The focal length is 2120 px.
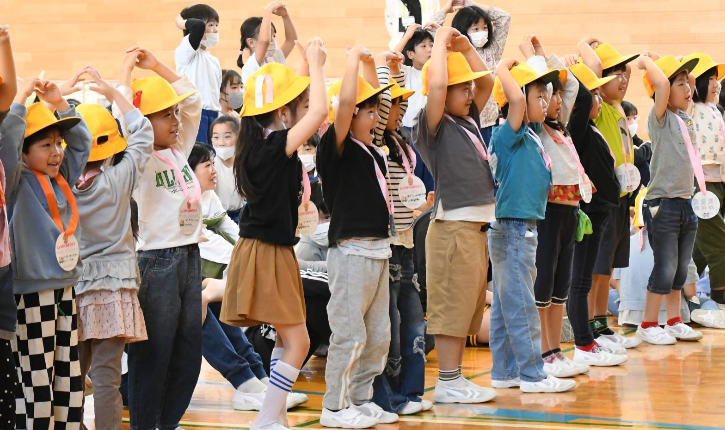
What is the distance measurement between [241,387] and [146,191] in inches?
91.6

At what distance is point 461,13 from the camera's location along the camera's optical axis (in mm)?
12971

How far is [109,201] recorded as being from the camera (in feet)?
27.3

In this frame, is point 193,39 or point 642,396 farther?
point 193,39

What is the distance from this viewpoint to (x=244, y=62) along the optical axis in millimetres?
16350

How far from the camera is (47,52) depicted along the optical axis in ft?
93.8

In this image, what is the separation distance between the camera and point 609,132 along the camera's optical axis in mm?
12714

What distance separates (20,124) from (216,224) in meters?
4.86

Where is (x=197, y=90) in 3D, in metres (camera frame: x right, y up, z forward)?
(-0.71, 0.53, 9.08)

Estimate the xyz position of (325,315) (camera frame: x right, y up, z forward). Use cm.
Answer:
(-21, -57, 1212)

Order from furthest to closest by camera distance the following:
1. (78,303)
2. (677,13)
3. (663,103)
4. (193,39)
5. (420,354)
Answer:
1. (677,13)
2. (193,39)
3. (663,103)
4. (420,354)
5. (78,303)

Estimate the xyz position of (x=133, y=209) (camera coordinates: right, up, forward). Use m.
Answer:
(-1.05, 0.02, 9.72)

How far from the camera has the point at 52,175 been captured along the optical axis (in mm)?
8069

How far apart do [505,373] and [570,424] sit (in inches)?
67.0

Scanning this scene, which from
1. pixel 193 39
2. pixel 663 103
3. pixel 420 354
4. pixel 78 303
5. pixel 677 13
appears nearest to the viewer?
pixel 78 303

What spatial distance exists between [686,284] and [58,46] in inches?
613

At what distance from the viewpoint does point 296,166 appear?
9136 mm

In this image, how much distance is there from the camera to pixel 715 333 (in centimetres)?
1400

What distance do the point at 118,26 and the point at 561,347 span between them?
627 inches

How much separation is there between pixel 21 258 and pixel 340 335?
2022 mm

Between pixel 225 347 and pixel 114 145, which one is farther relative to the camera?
pixel 225 347

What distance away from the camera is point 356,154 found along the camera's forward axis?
958 cm

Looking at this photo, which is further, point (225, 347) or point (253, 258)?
point (225, 347)
